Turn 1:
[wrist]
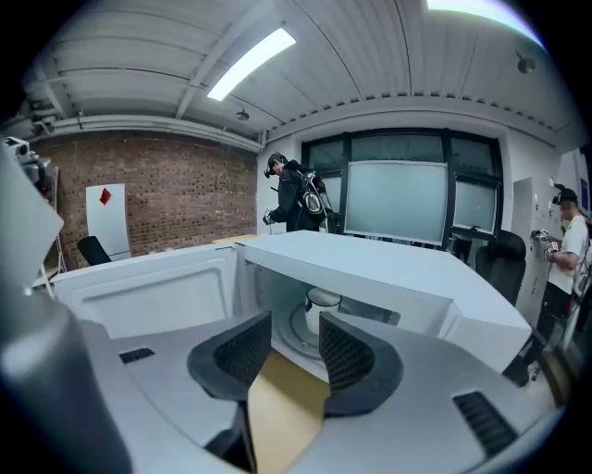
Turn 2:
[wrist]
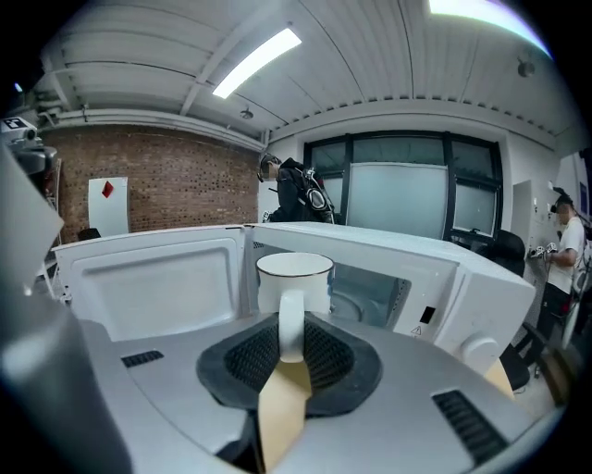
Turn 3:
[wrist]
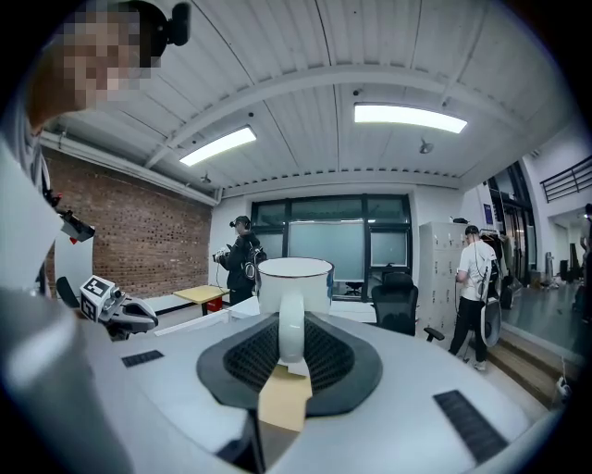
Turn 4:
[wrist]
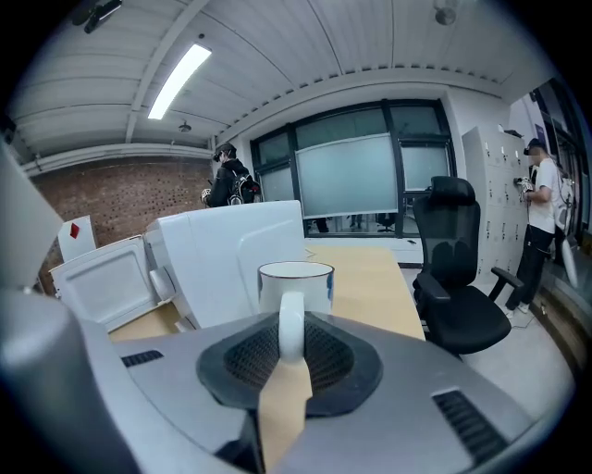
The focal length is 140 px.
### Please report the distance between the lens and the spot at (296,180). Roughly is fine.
2.5 m

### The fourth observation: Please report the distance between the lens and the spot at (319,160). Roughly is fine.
2.3 m

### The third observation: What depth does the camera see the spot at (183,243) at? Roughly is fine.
2.7 m

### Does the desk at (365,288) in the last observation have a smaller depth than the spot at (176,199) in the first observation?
Yes

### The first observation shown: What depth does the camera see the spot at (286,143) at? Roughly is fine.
2.6 m

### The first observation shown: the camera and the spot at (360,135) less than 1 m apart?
No

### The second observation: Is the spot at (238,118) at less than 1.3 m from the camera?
No

